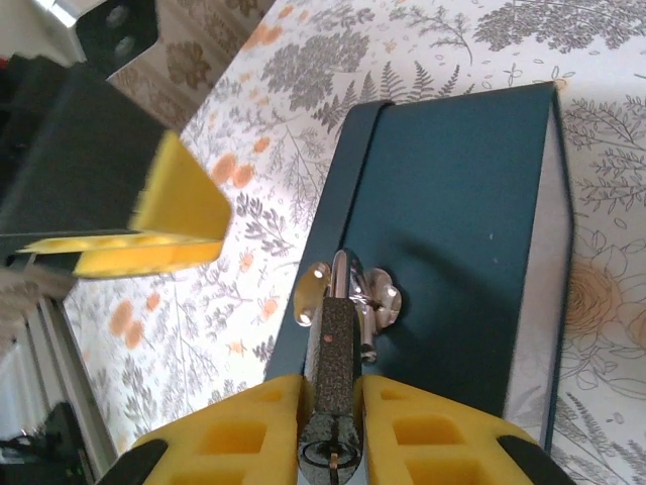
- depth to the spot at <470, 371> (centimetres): 10.1
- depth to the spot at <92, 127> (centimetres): 11.9
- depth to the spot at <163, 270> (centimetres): 18.6
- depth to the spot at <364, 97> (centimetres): 36.2
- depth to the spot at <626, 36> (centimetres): 24.9
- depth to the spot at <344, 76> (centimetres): 39.3
